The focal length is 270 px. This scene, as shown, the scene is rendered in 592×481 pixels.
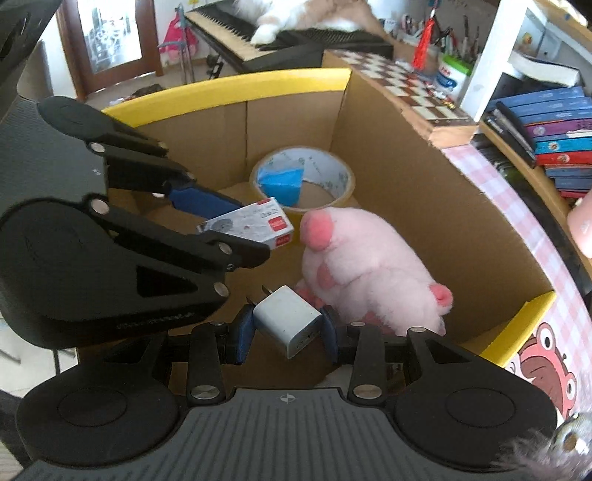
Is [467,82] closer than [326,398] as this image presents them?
No

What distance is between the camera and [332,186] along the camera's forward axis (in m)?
0.256

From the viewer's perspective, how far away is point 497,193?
31.9cm

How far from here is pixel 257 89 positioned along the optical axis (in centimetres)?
18.7

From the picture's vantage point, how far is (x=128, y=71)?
186.6 cm

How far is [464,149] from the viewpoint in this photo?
366mm

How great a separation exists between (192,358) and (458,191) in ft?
0.555

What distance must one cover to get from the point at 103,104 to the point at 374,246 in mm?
2533

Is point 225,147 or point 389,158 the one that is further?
point 225,147

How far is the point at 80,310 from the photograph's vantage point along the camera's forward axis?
5.2 cm

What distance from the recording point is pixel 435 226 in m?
0.173

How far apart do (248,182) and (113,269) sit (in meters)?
0.212

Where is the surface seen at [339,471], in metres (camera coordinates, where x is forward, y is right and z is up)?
(0.034, 0.009, -0.038)

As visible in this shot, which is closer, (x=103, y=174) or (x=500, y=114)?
(x=103, y=174)

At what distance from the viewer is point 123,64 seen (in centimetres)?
178.3

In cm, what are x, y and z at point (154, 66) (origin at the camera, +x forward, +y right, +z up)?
(190.3, -118.0, 162.2)

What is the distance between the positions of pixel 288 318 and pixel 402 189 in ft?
0.442

